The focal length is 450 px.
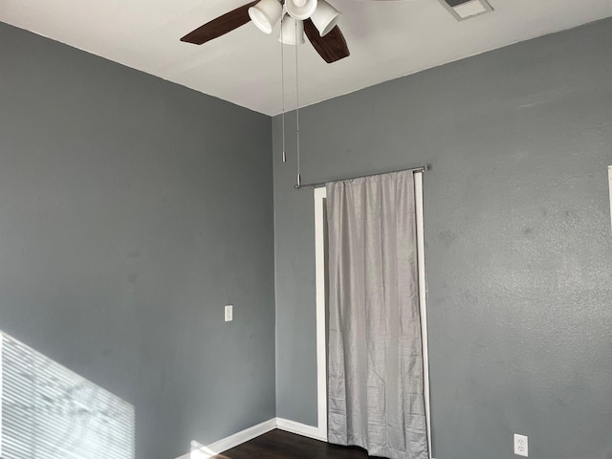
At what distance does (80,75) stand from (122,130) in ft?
1.26

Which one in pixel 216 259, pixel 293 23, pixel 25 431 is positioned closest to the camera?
pixel 293 23

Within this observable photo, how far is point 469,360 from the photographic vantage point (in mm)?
2793

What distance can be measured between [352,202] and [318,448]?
1813mm

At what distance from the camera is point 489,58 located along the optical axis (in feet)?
9.22

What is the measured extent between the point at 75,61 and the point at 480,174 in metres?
2.54

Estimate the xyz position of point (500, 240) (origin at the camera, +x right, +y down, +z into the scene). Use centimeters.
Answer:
(118, 7, 272)

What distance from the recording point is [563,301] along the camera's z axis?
2502 mm

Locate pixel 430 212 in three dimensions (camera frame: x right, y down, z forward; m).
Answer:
(0.83, -0.11, 3.00)

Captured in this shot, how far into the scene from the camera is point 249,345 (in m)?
3.56

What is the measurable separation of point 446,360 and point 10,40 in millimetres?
3118

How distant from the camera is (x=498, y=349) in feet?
8.84

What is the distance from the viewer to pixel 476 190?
111 inches

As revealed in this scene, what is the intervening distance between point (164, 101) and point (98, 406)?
199cm

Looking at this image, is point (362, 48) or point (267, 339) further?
point (267, 339)

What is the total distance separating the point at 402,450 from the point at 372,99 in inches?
96.6

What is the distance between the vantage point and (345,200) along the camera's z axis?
11.1ft

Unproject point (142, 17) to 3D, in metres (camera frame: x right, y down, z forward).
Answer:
(-0.85, -1.10, 2.34)

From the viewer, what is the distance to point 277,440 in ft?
11.3

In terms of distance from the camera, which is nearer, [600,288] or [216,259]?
[600,288]

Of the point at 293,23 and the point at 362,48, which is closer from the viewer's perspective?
the point at 293,23

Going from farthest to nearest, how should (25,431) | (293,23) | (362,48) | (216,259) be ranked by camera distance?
(216,259) > (362,48) > (25,431) > (293,23)

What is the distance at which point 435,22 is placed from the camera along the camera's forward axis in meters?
2.45
